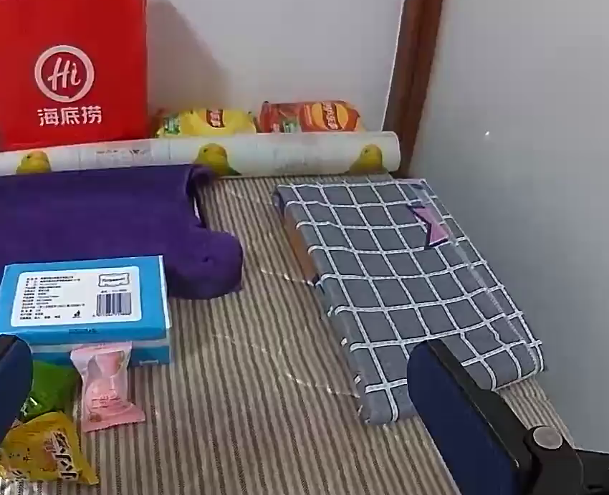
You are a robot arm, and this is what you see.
Measure how far the folded checked cloth located at 405,291 and the yellow packet located at 43,450 are from each other. Measure in inches. Format: JSON -> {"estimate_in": 14.9}
Quick one: the pink packet located at 105,387 nearer the lens than the folded checked cloth located at 405,291? Format: JSON -> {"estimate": true}
What's the range from the camera to the spot at pixel 446,150 (inches)? Format: JSON -> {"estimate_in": 29.6}
Relative to the camera, is the spot at pixel 324,151 farther off than the yellow packet located at 43,450? Format: JSON -> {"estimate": true}
